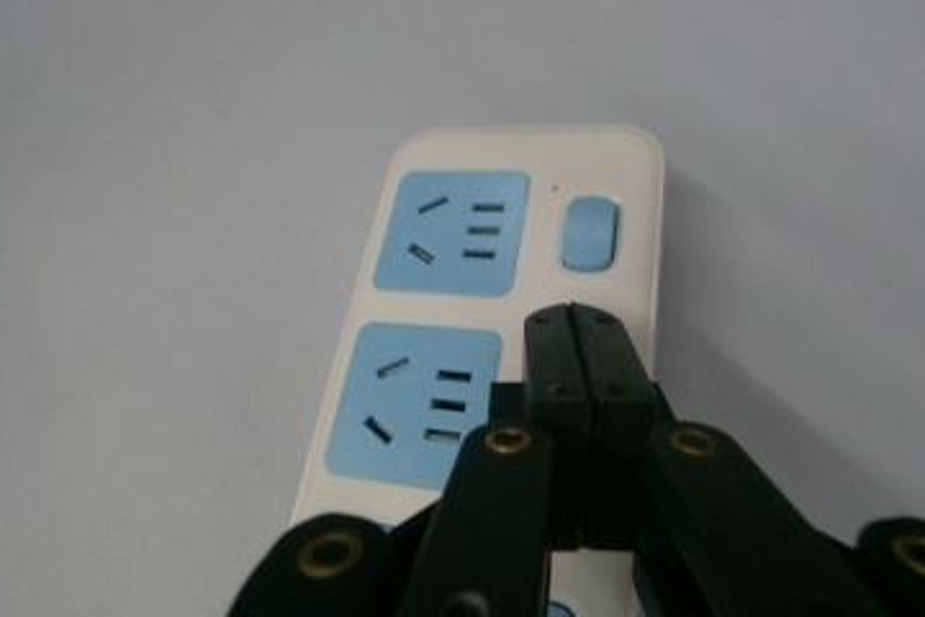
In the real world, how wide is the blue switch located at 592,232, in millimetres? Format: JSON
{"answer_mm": 12}
